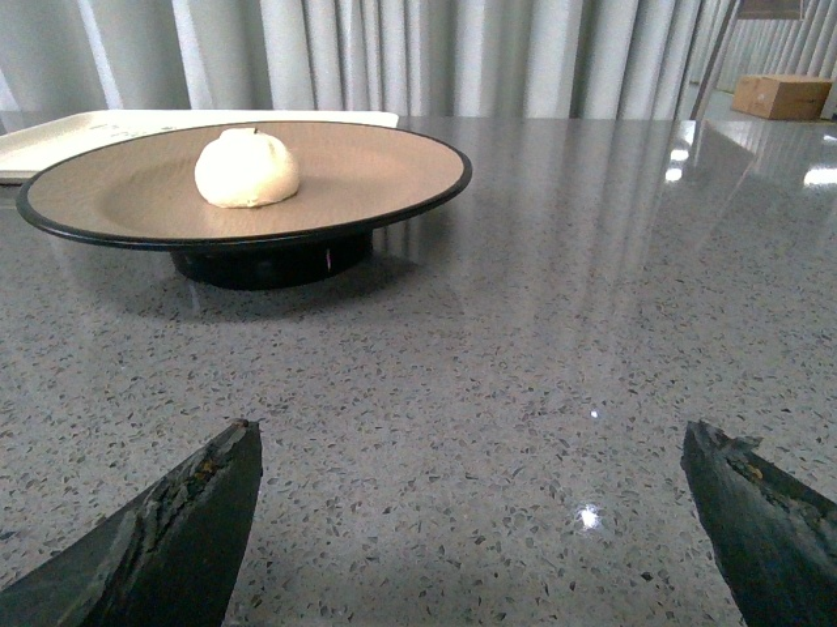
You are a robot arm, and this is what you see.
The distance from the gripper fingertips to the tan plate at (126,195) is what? Approx. 26.1 cm
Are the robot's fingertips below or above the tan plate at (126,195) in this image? Below
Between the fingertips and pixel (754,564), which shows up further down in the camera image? Pixel (754,564)
